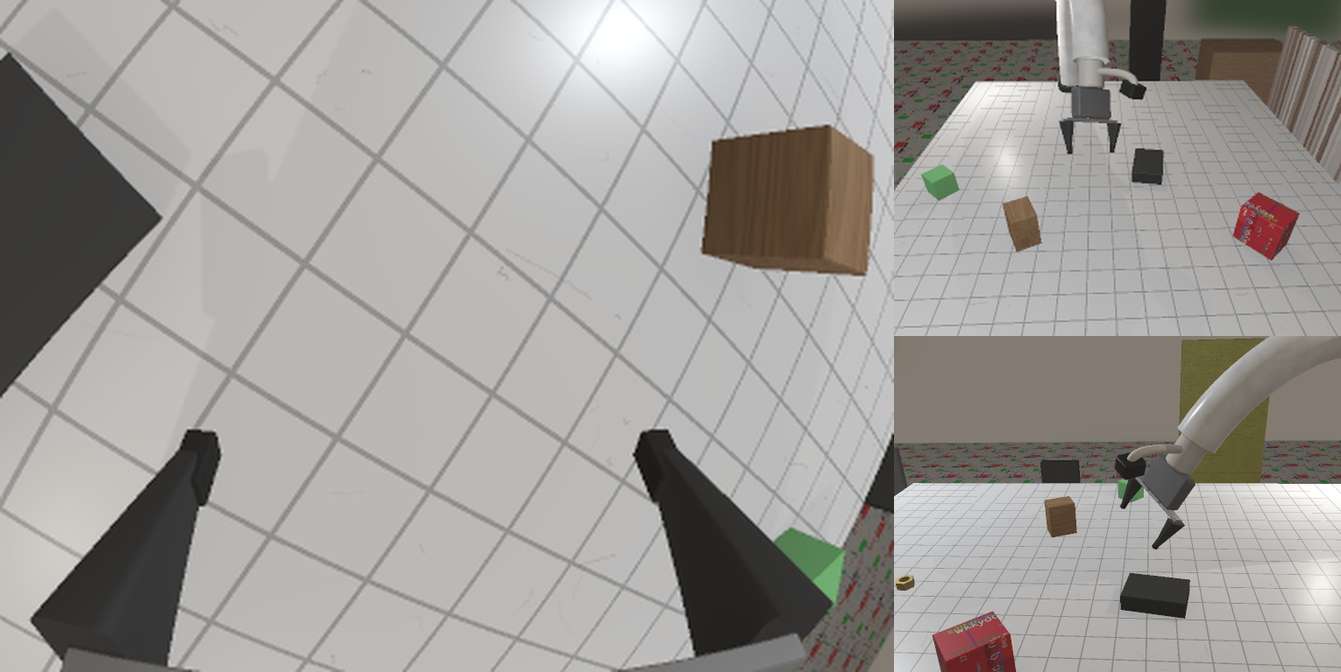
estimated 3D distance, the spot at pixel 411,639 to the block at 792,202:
23.0 centimeters
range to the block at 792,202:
21.6 centimeters
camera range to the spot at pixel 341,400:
20.1 centimeters
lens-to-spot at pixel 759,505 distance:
31.5 centimeters
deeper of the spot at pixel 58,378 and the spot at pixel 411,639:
the spot at pixel 411,639
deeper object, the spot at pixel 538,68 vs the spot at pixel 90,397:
the spot at pixel 538,68
